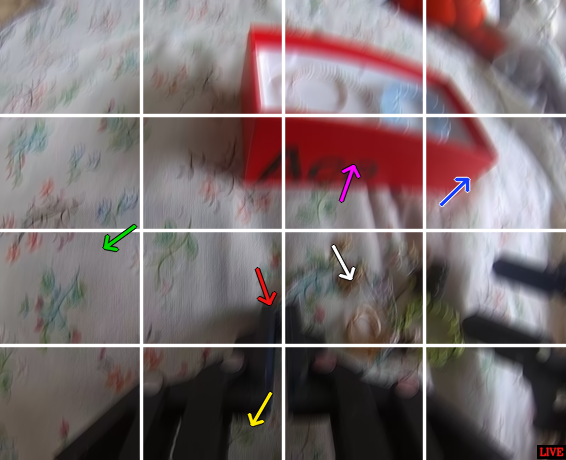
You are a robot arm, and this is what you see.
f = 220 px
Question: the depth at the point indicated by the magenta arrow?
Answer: 143 mm.

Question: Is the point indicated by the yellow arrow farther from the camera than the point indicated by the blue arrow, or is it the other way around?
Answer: The point indicated by the blue arrow.

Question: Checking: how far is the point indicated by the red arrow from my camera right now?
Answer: 117 mm.

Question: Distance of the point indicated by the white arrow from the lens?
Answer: 140 mm.

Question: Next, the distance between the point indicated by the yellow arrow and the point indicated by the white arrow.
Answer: 92 mm.

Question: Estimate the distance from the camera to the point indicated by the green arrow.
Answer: 107 mm.

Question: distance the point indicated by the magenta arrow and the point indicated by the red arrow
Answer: 90 mm.

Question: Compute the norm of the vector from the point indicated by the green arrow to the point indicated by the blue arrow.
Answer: 247 mm.

